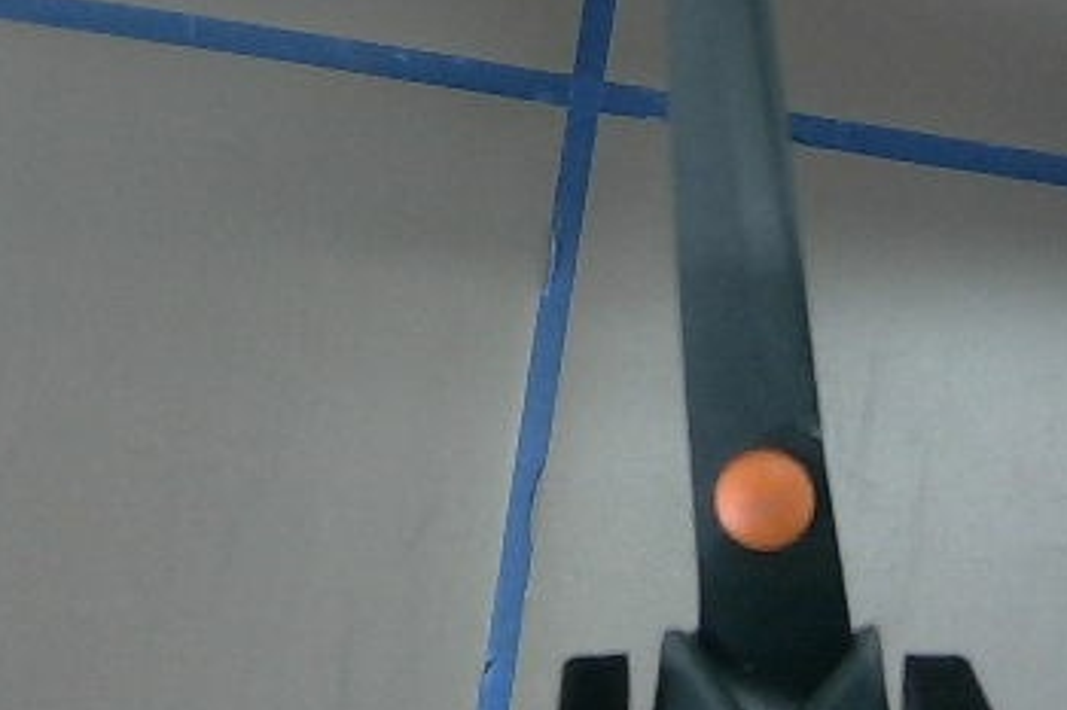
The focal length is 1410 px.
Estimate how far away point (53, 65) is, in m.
0.433
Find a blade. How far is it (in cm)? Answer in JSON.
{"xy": [772, 607], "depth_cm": 14.8}
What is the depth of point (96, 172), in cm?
43.8
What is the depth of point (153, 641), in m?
0.459
